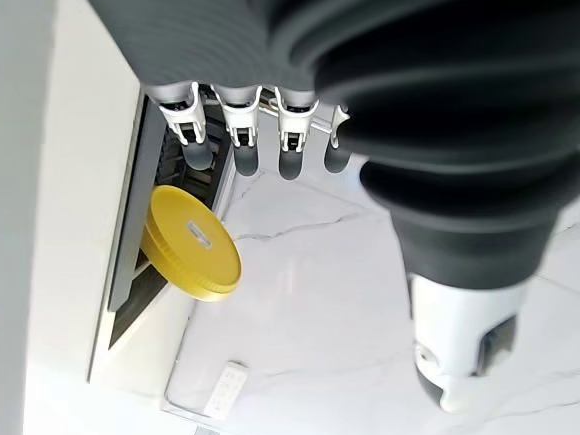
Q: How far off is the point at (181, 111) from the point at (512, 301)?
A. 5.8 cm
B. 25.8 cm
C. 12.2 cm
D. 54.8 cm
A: C
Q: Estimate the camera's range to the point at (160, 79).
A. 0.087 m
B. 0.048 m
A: A
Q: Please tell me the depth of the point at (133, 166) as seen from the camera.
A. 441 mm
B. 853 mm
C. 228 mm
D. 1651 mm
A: C
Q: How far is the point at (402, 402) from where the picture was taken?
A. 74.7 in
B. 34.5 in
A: B
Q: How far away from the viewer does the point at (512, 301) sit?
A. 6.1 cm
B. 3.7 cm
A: A
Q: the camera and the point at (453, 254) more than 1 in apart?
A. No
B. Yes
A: B
